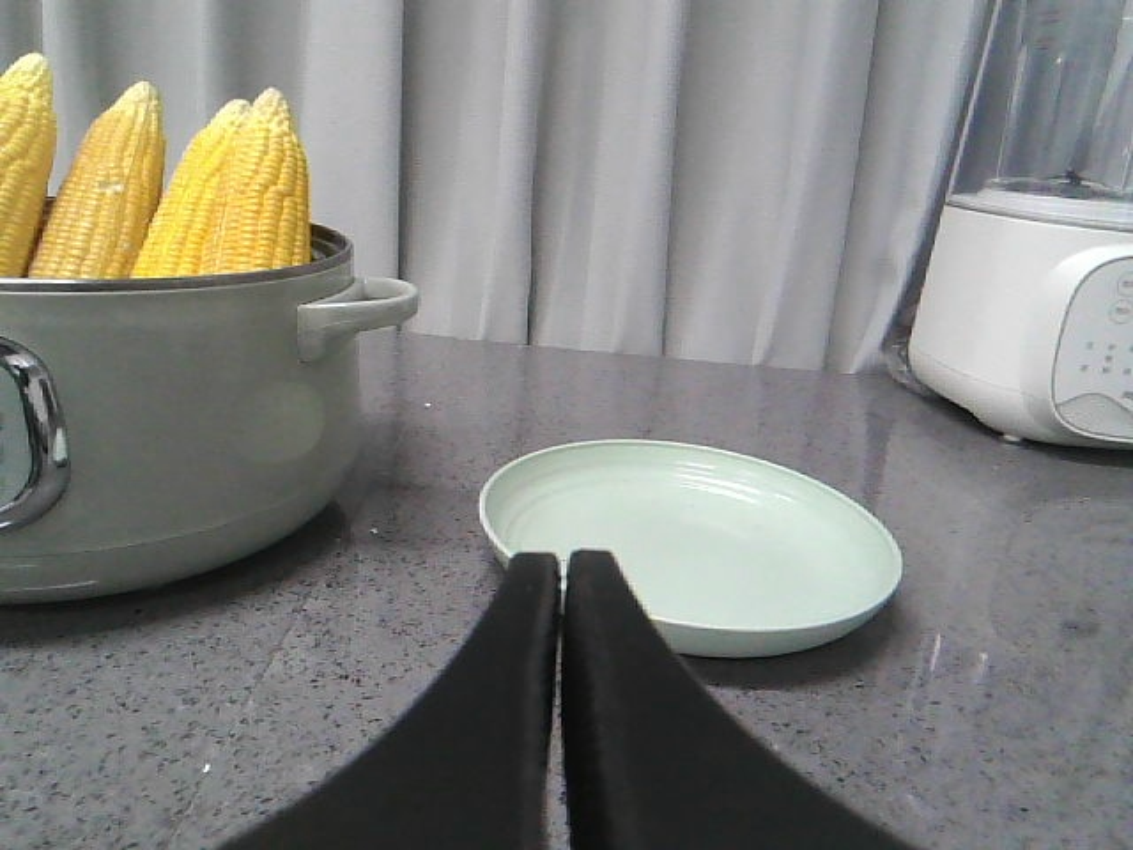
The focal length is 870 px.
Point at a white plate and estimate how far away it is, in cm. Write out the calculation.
Location: (749, 558)
Edges: (480, 502), (891, 593)
Span in pixels = sqrt((891 - 480)**2 + (593 - 502)**2) = 421 px
Physical span ~ 18.8 cm
Depth = focal length * physical span / span in pixels = 870 * 18.8 / 421 = 38.9 cm
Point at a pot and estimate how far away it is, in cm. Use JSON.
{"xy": [183, 411], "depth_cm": 32.9}
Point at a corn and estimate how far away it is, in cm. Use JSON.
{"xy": [103, 208], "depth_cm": 44.9}
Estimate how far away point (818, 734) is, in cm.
32.1
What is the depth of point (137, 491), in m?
0.33
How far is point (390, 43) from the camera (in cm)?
74.3
